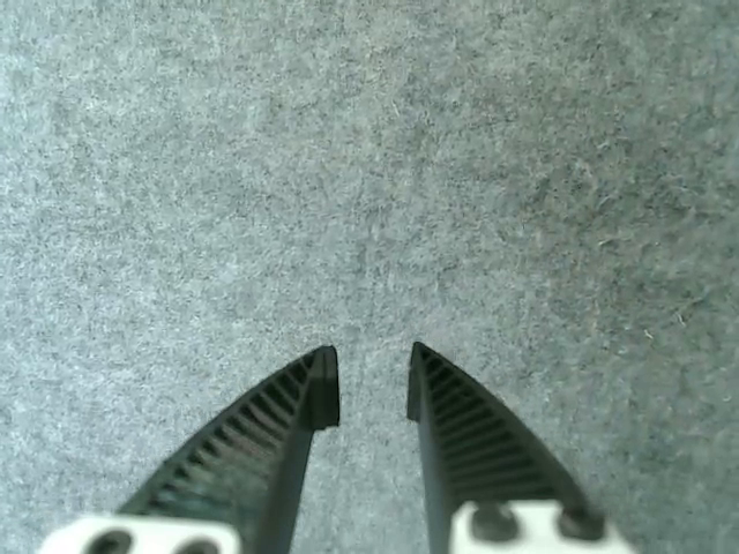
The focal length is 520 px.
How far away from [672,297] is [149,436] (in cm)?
27.3

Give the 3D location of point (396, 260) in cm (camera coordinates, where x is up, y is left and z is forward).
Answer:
(0.9, -1.4, 25.8)

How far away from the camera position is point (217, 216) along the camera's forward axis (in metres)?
0.263

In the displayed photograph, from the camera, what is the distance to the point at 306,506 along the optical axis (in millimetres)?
274

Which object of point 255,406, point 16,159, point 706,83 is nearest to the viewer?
point 255,406

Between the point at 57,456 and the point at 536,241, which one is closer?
the point at 536,241

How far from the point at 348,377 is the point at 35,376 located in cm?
16.9

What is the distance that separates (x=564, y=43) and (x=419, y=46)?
0.066 metres

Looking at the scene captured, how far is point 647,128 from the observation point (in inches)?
9.55

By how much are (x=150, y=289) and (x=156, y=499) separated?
0.207m

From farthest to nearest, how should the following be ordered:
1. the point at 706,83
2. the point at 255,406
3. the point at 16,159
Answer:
the point at 16,159, the point at 706,83, the point at 255,406

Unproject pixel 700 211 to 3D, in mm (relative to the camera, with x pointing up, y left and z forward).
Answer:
(31, -155, 243)

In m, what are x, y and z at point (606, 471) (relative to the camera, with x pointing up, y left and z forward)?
(-0.095, -0.118, 0.259)

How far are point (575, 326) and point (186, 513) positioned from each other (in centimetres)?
21.7

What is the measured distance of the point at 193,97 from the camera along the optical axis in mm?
258

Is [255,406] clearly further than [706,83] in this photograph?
No

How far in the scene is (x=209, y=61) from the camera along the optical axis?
0.838 feet

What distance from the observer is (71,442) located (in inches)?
11.09

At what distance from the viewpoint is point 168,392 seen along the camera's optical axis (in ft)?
0.900

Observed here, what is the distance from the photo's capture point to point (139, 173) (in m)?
0.264

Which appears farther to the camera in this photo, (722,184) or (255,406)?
(722,184)

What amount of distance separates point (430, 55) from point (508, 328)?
0.136m

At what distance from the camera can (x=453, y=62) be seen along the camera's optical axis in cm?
24.7
